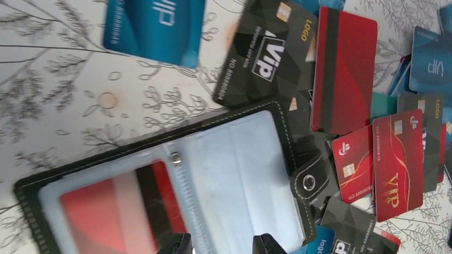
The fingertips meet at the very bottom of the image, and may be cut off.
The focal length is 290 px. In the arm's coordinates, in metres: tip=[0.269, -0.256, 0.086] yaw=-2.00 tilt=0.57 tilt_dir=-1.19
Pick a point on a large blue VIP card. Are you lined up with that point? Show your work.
Large blue VIP card: pixel (153, 14)
Going straight down, the gripper lands at: (173, 205)
Error right in the picture ≈ -0.008 m
Error up in the picture ≈ 0.105 m
Picture right, in the arm's axes = (cos(yaw), sin(yaw)) = (cos(-2.00), sin(-2.00)) = (-0.416, -0.909)
Picture up, in the arm's axes = (-sin(yaw), cos(yaw)) = (0.909, -0.416)
Move = error right * picture right + error up * picture up = -0.008 * (-0.416, -0.909) + 0.105 * (0.909, -0.416) = (0.099, -0.036) m
New position = tip + move = (0.269, -0.256) + (0.099, -0.036) = (0.368, -0.292) m
Length of the move = sqrt(0.099^2 + (-0.036)^2) = 0.105 m
Lined up (within 0.02 m)? 0.105 >= 0.02, so no
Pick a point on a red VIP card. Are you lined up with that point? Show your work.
Red VIP card: pixel (397, 128)
Going straight down, the gripper lands at: (173, 205)
Error right in the picture ≈ 0.183 m
Error up in the picture ≈ 0.041 m
Picture right, in the arm's axes = (cos(yaw), sin(yaw)) = (cos(-2.00), sin(-2.00)) = (-0.416, -0.909)
Picture up, in the arm's axes = (-sin(yaw), cos(yaw)) = (0.909, -0.416)
Move = error right * picture right + error up * picture up = 0.183 * (-0.416, -0.909) + 0.041 * (0.909, -0.416) = (-0.039, -0.183) m
New position = tip + move = (0.269, -0.256) + (-0.039, -0.183) = (0.230, -0.439) m
Length of the move = sqrt((-0.039)^2 + (-0.183)^2) = 0.187 m
Lined up (within 0.02 m)? 0.187 >= 0.02, so no
